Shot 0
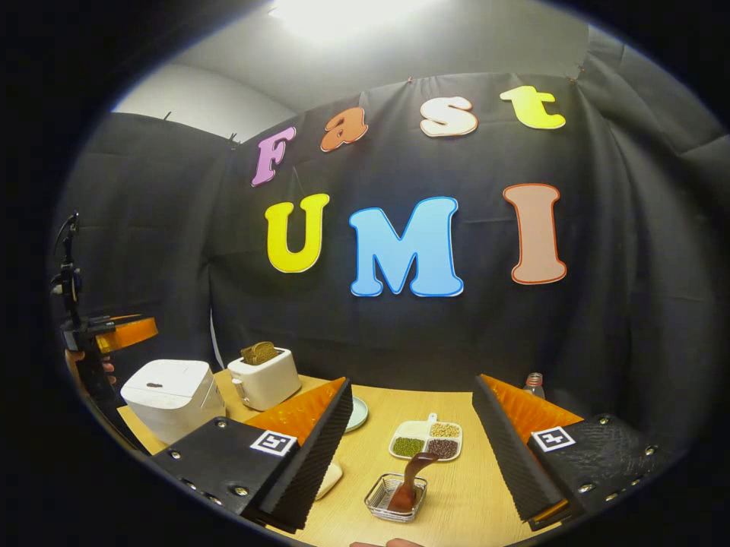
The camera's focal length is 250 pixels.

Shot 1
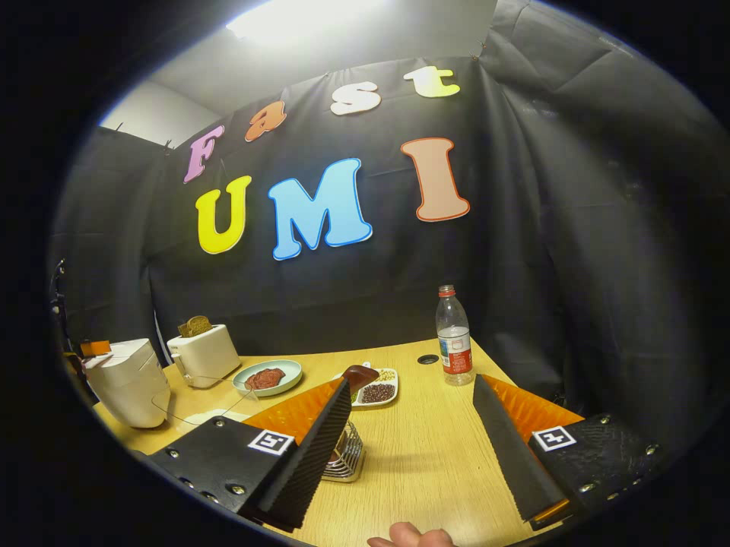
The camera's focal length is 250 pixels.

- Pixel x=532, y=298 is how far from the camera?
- 559 mm
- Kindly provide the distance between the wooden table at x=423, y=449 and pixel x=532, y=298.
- 538 mm
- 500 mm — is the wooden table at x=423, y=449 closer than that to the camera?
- yes
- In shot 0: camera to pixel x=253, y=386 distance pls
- 565 mm
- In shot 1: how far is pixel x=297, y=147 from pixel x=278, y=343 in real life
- 771 mm
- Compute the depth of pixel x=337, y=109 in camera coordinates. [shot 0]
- 841 mm
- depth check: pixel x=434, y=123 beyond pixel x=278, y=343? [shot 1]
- no
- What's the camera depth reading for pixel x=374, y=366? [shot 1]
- 586 mm
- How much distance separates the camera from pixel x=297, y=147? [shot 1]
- 739 mm
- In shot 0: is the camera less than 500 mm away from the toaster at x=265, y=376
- no
